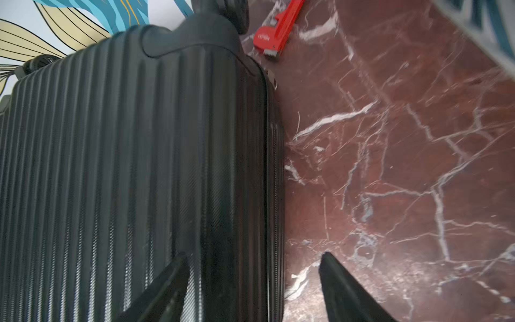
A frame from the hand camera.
For a straight-on approach to the red wrench, what lateral and vertical repositioning does the gripper need first?
Answer:
2.1cm right / 11.6cm up
What is the forward (approach-axis) distance from the jaw tips to the red wrench?
Answer:
22.9cm
